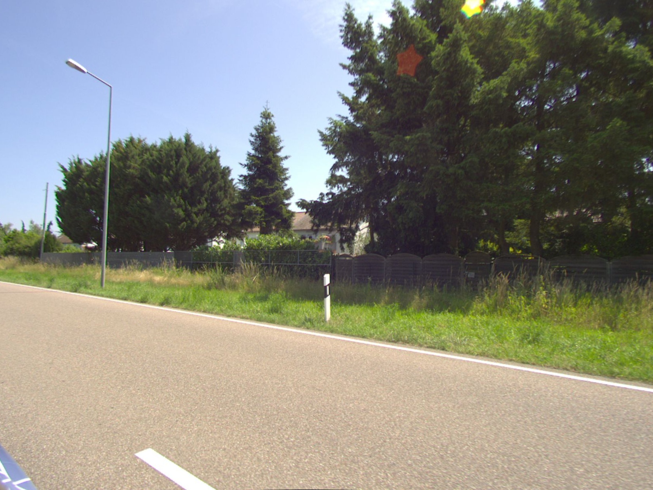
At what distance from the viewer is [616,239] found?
46.1 feet

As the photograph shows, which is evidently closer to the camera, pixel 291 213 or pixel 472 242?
pixel 472 242

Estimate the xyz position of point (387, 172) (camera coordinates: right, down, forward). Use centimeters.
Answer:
(290, -337, 1958)

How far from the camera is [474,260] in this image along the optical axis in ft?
55.8

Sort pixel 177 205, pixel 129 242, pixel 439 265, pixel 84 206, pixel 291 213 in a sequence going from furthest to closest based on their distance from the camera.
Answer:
pixel 129 242 > pixel 84 206 > pixel 291 213 > pixel 177 205 > pixel 439 265

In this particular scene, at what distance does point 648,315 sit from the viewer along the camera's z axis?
819 cm

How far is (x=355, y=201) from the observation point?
1881cm

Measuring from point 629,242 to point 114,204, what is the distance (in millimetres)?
30658

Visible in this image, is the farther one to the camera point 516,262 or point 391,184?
point 391,184

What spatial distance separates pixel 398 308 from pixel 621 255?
8.57 m

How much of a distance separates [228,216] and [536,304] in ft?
96.2

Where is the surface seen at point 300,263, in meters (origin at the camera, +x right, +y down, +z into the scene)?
(-1.47, 1.02, 22.89)

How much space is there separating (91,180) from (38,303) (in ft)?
83.8

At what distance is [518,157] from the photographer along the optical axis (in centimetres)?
1262

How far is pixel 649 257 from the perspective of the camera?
535 inches

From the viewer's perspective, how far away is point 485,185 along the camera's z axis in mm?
13020

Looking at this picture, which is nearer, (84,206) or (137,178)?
(137,178)

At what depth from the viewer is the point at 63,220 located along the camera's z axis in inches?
1446

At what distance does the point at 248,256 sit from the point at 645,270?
19.6 metres

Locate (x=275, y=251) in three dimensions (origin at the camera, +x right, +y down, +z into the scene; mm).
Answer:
(-3039, 397, 24202)

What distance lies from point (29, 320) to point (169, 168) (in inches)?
857

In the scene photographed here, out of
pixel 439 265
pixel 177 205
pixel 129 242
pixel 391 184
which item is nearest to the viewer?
pixel 439 265

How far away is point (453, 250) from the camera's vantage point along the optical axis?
1767cm
